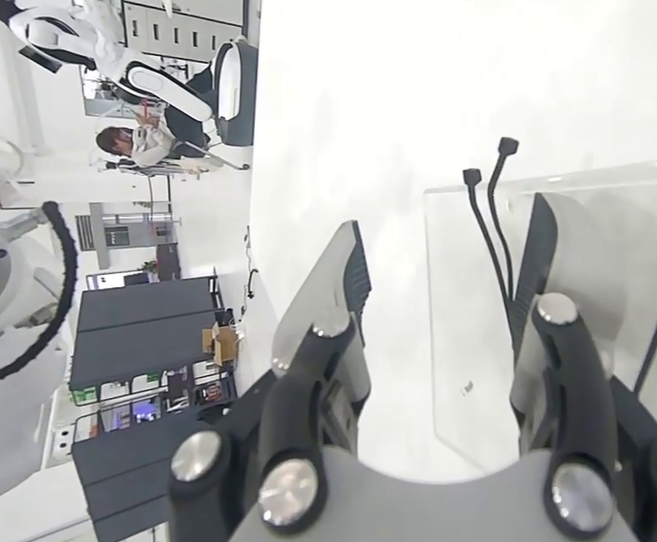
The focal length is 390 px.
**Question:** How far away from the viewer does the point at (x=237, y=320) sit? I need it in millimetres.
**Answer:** ~4914 millimetres

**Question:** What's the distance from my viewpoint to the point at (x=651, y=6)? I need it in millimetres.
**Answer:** ~83 millimetres

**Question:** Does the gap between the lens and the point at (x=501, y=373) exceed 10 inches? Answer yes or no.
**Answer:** no

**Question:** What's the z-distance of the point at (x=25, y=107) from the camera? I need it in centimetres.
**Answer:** ~568.0 centimetres

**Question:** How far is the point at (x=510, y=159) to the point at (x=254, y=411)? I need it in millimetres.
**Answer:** ~124 millimetres

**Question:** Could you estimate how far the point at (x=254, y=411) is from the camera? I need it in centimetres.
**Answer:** ~8.9 centimetres

